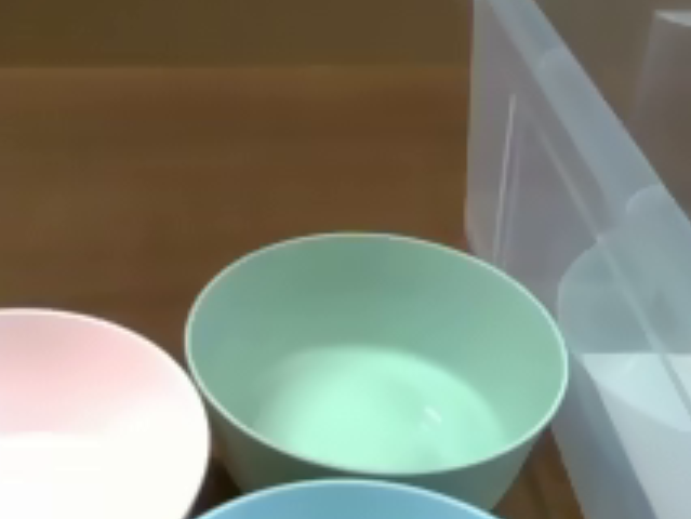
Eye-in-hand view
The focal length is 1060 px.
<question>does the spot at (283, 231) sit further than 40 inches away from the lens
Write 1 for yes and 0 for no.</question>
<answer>0</answer>
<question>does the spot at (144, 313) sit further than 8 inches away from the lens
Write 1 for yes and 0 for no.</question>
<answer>1</answer>
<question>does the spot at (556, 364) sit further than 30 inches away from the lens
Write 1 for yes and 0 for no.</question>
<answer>0</answer>
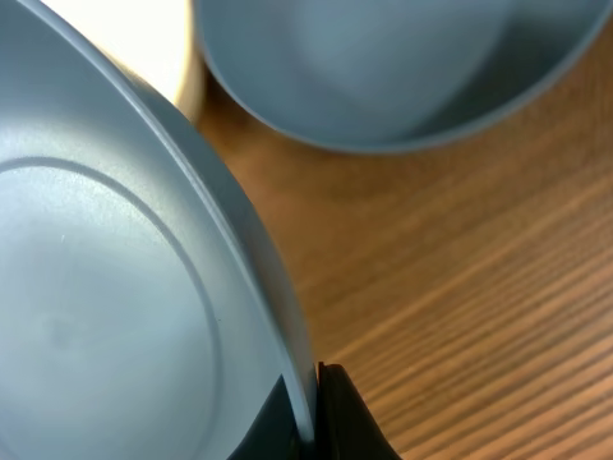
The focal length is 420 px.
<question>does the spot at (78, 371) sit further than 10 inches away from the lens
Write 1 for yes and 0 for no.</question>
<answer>0</answer>
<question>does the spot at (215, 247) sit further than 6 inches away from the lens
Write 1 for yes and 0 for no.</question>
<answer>0</answer>
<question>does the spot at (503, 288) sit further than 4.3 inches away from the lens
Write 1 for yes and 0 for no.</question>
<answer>1</answer>
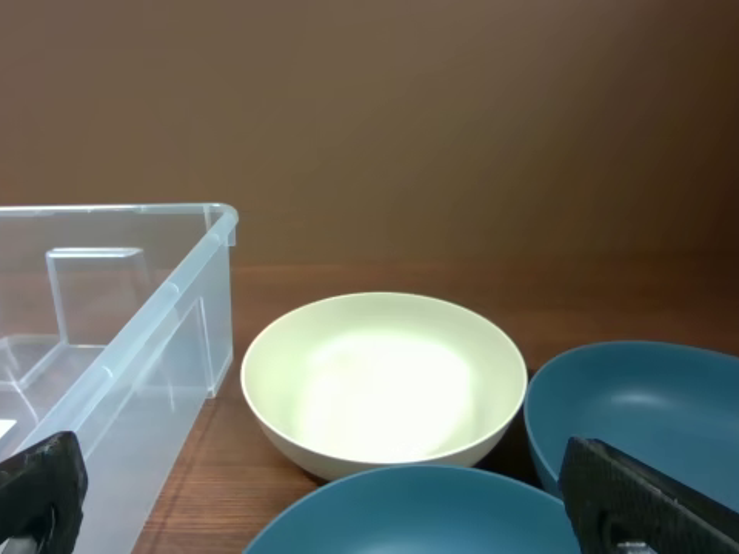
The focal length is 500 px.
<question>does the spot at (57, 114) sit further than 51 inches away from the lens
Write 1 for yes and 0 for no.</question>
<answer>0</answer>
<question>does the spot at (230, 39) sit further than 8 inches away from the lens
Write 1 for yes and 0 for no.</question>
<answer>1</answer>
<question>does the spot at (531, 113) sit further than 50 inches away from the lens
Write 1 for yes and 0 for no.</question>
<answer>0</answer>
